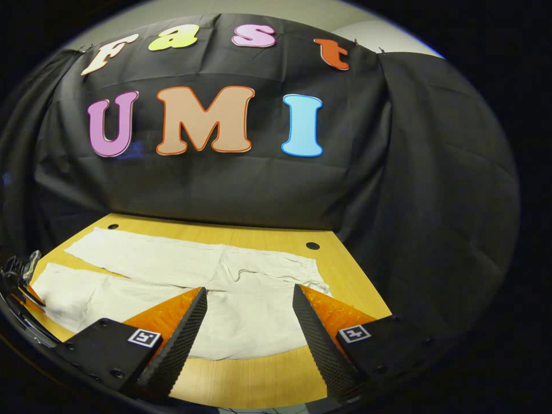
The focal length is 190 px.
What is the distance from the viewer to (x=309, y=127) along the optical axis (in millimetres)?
597

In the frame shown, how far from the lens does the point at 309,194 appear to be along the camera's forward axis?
2.267 feet

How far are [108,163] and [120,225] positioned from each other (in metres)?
0.29

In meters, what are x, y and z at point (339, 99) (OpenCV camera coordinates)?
(0.275, -0.484, 0.590)

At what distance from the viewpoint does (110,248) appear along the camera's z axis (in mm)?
379

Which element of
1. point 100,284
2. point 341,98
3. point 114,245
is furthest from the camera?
point 341,98

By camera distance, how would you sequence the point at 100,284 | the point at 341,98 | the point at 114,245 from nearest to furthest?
1. the point at 100,284
2. the point at 114,245
3. the point at 341,98

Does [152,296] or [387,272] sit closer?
[152,296]

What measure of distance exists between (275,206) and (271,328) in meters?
0.49

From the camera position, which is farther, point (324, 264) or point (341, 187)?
point (341, 187)

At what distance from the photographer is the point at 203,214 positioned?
66.1 centimetres

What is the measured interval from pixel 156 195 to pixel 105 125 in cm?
38.6

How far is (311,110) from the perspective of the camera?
576 millimetres

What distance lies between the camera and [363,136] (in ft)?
2.16

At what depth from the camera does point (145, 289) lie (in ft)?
0.97

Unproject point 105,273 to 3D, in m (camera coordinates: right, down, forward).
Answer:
(-0.423, 0.194, 0.285)

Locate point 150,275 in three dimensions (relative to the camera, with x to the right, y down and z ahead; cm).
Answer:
(-29.6, 19.1, 34.0)

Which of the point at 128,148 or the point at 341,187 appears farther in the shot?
the point at 341,187

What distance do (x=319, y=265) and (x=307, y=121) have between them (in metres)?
0.55

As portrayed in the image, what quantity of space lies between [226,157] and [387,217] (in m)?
0.77

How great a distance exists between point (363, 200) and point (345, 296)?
0.52 m

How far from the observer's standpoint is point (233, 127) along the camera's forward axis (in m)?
0.54

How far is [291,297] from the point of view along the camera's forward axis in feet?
1.25
